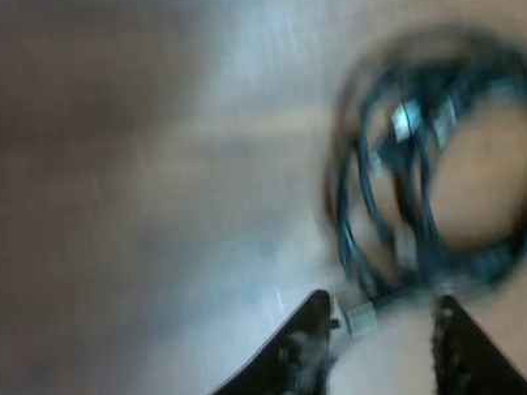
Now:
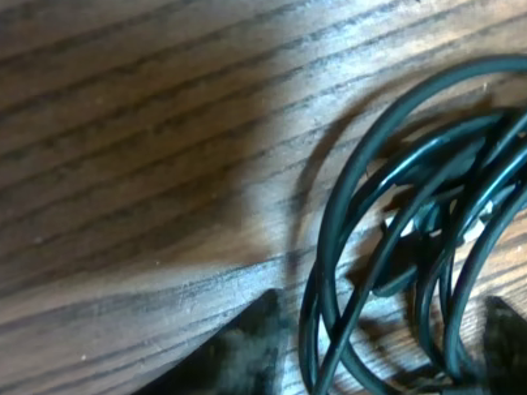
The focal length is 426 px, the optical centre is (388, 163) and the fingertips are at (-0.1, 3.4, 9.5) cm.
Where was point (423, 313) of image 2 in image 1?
[409, 185]
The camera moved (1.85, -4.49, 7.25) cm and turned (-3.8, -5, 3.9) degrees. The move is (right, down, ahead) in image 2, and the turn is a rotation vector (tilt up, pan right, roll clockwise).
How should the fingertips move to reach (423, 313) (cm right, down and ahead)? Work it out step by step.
In image 1: (409, 185)
Lens distortion: small
Corrected for the turn = (409, 185) rotated by (3.8, 5, -3.9) degrees = (447, 154)
Parallax in y = 154 - 313 = -159 px
Pixels from centre = 154 - 163 = -9 px
Depth = (focal length * move down - pixels from centre * move ahead) / parallax = (426 * (-4.49) - (-9) * 7.25) / (-159) = (-1912.74 - (-65.25)) / (-159) = -1847.49 / (-159) = 11.6 cm
Right of the camera = (x - centre x) * depth / focal length = (423 - 388) * 11.6 / 426 = 1.0 cm
Down from the camera = (y - centre y) * depth / focal length = (313 - 163) * 11.6 / 426 = 4.1 cm
From the fingertips = (right, down, depth) - fingertips = (1.0, 4.1, 11.6) - (-0.1, 3.4, 9.5) = (1.1, 0.7, 2.1) cm
Between the fingers? no
